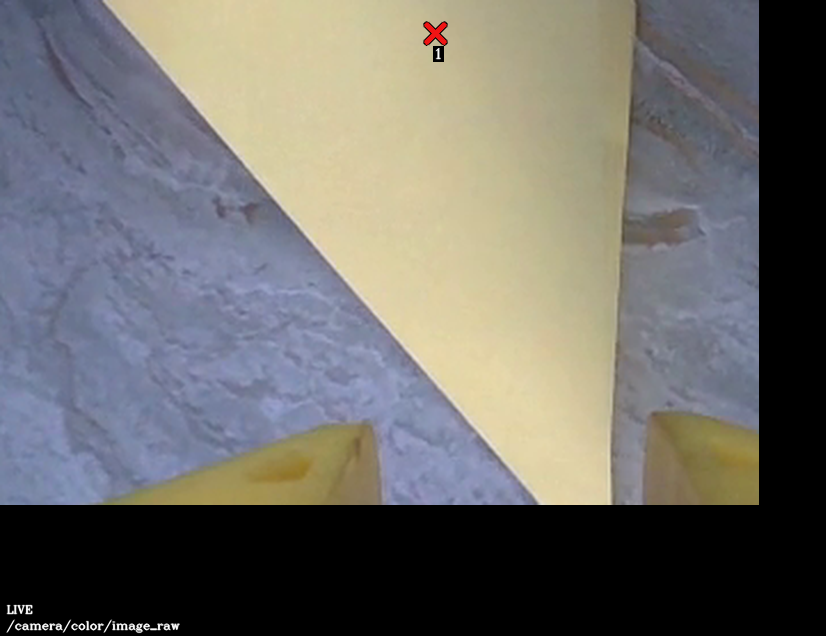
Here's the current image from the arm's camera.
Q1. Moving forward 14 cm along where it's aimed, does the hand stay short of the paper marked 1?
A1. no

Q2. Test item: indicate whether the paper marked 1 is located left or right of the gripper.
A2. left

